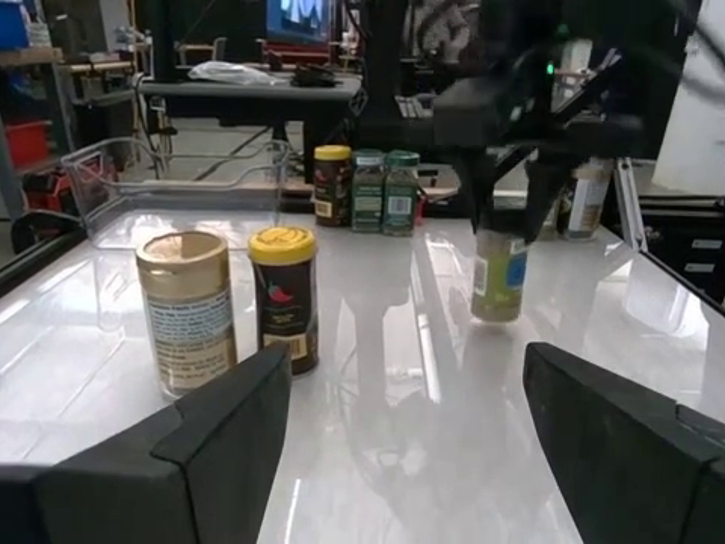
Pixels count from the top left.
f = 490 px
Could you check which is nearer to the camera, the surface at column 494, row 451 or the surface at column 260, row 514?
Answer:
The surface at column 260, row 514
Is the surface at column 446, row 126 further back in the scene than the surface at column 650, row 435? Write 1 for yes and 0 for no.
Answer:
1
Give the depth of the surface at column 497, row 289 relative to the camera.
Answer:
0.429m
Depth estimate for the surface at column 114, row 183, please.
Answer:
0.689m
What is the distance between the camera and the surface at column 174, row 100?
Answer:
1.076m
